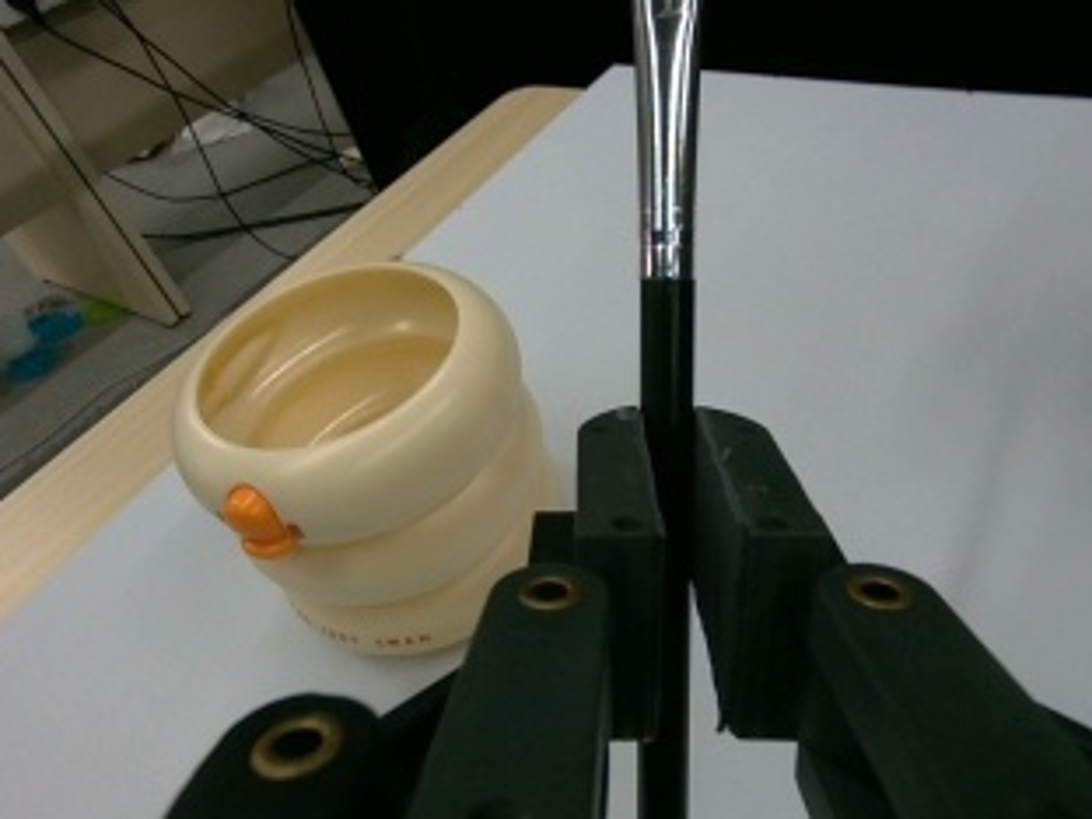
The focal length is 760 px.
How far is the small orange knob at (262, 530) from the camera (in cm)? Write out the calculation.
Actual span ~ 2.0 cm
Opposite edges: (229, 500), (288, 555)
Apparent span = sqrt((288 - 229)**2 + (555 - 500)**2) = 81 px
Depth = focal length * actual span / apparent span = 760 * 2.0 / 81 = 18.8 cm
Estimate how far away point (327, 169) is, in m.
2.026
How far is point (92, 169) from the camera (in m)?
1.412
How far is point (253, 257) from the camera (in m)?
1.795
